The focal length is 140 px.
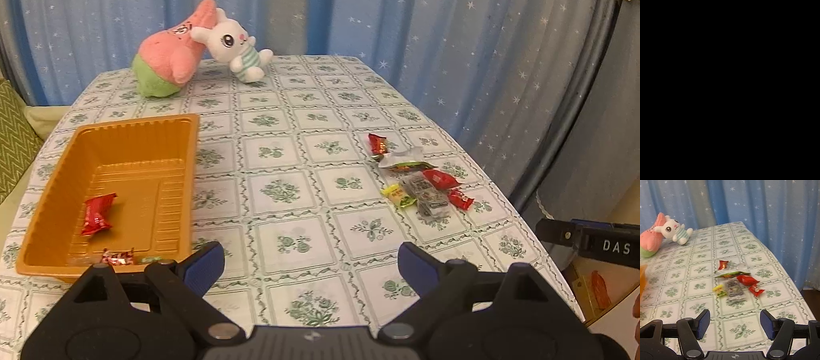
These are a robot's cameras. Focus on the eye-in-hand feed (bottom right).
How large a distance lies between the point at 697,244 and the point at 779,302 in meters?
0.49

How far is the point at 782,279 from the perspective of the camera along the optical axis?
0.40 m

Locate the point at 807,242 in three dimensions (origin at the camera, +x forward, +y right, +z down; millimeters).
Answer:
(922, 568, -213)

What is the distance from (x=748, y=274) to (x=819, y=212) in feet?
2.68

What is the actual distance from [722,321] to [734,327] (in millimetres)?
34

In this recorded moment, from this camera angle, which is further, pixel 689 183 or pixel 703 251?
pixel 689 183

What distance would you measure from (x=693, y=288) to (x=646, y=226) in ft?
2.97

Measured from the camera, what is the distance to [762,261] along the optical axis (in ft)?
1.61

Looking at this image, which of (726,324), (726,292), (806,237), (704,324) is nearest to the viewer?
(704,324)

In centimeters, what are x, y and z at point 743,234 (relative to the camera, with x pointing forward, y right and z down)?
(68.3, 6.7, -17.6)

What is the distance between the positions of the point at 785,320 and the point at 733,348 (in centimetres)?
21.8

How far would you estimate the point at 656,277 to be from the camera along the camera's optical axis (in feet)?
1.70

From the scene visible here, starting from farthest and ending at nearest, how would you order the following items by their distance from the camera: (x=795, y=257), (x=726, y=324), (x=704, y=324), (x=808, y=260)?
(x=808, y=260), (x=795, y=257), (x=726, y=324), (x=704, y=324)

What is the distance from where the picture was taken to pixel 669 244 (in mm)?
772

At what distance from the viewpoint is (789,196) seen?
0.75 m

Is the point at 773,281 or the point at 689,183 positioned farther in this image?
the point at 689,183

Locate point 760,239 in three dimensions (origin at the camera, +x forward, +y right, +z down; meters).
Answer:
(1.012, 0.221, -0.222)

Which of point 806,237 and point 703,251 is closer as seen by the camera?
point 703,251

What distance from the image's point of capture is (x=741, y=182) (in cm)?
74.8

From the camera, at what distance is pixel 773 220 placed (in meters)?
0.88

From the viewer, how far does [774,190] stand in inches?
29.69

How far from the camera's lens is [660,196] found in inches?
33.44

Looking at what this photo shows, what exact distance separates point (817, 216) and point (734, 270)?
82.9 centimetres
